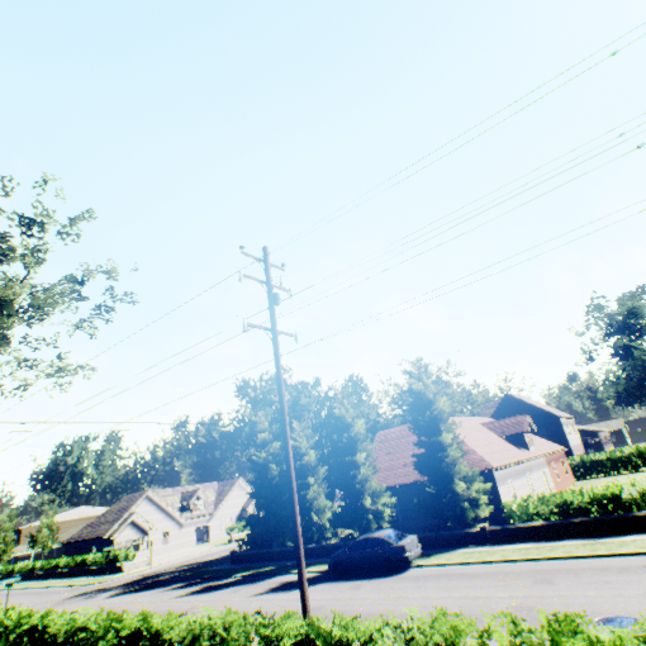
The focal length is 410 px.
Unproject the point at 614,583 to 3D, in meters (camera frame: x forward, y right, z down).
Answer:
(12.61, 9.04, 8.03)

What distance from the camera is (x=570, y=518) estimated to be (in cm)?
1929

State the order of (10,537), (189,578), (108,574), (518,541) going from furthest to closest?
1. (10,537)
2. (108,574)
3. (189,578)
4. (518,541)

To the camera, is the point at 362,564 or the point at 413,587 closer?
the point at 413,587

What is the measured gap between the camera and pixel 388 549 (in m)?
20.1

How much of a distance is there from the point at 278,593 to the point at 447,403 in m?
13.6

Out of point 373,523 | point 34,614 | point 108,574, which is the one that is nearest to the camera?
point 34,614

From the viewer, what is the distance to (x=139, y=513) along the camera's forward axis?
5368cm

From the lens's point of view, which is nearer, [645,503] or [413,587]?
[413,587]

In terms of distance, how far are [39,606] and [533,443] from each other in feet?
138

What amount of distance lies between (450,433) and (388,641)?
18.6m

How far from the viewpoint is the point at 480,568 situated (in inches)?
689

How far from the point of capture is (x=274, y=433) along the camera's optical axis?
114 ft

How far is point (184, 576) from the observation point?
30.6 meters

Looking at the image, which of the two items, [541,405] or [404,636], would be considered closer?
[404,636]

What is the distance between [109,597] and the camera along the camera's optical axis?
2889cm

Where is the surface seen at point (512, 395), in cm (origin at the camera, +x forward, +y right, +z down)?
(5355, 2536, 973)

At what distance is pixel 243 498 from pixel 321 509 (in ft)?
135

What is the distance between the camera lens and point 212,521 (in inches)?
2394

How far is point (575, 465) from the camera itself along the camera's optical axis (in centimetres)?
4552

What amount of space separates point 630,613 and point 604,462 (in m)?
41.5

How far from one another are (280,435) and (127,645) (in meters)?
25.3

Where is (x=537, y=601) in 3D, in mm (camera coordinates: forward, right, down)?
(12513, 6535, 8404)
